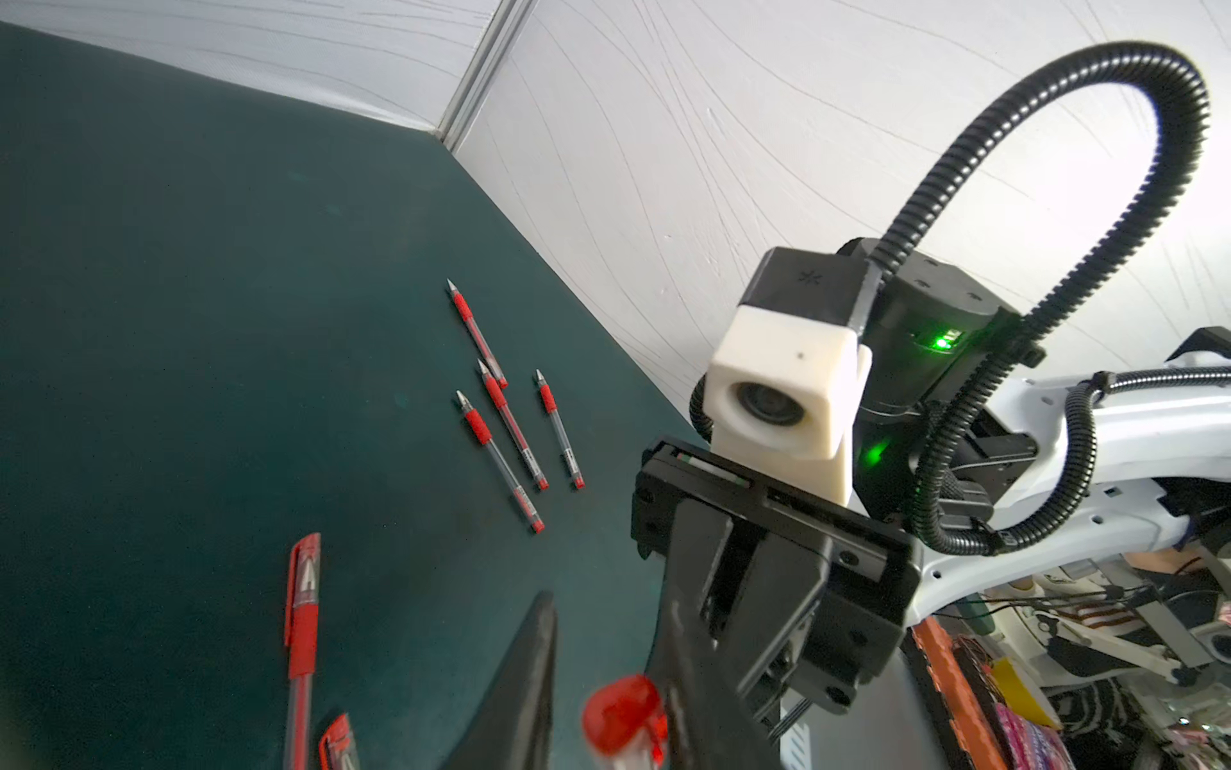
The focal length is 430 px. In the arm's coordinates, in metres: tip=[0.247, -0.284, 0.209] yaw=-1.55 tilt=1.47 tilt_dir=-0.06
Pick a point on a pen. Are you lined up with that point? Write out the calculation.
Pen: pixel (468, 410)
Where the gripper would land, going straight down: below the image
Offset right in the image ~ -0.008 m
Offset up in the image ~ 0.238 m
Image right, in the arm's axes = (cos(yaw), sin(yaw)) = (cos(-1.55), sin(-1.55)) = (0.021, -1.000)
Image up, in the arm's axes = (-sin(yaw), cos(yaw)) = (1.000, 0.021)
Move = offset right * image right + offset up * image up = -0.008 * (0.021, -1.000) + 0.238 * (1.000, 0.021) = (0.238, 0.013) m
Goal = tip + move = (0.247, -0.284) + (0.238, 0.013) = (0.485, -0.271) m
Distance to move = sqrt(0.238**2 + 0.013**2) = 0.238 m
Lined up (within 0.02 m)? 0.238 >= 0.02, so no
